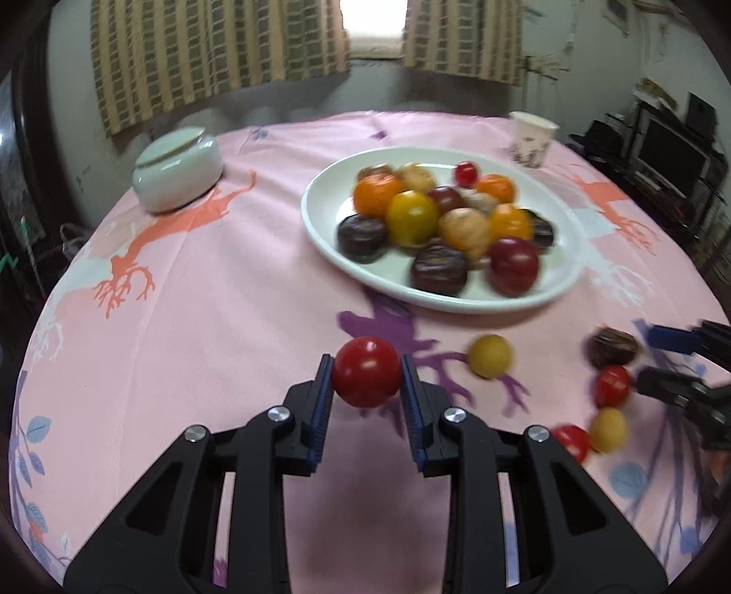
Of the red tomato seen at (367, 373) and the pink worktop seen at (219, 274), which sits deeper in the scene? The pink worktop
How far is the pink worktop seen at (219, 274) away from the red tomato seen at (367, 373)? 16.6cm
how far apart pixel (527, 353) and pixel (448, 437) 11.7cm
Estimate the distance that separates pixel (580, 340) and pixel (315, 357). 18.8cm
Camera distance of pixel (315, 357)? 16.2cm
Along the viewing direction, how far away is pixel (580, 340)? 16.1cm
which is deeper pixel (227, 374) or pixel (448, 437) Pixel (227, 374)
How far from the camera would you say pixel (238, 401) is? 14.1cm
